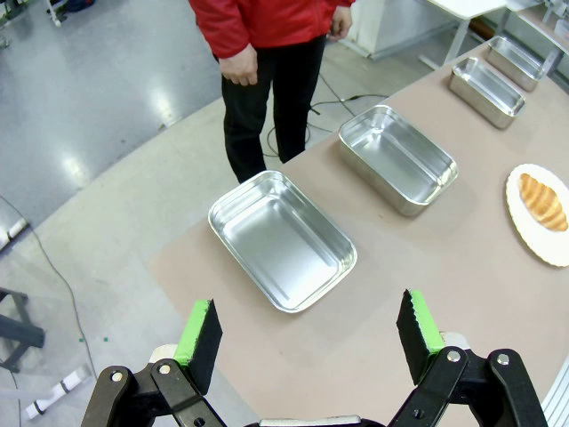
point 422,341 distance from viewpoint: 101 mm.
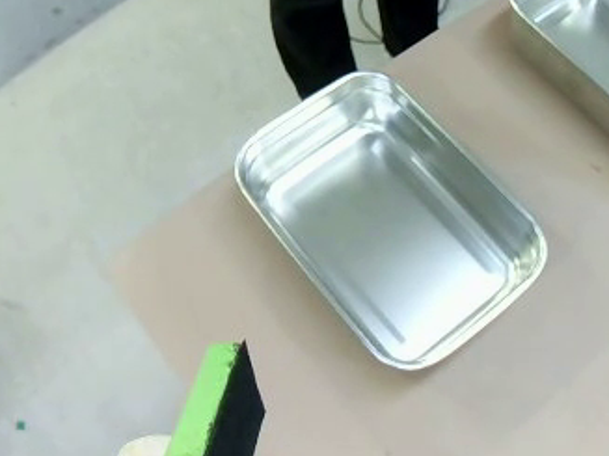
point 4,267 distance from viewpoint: 1491 mm.
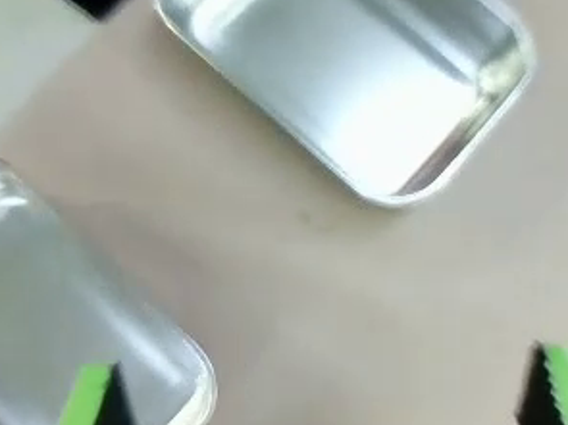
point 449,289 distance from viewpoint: 380 mm.
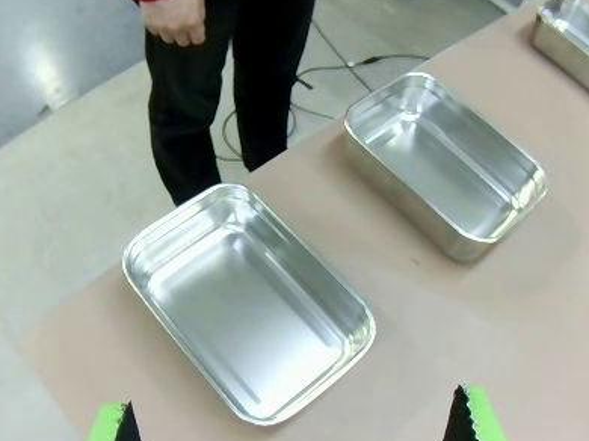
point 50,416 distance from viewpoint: 1206 mm.
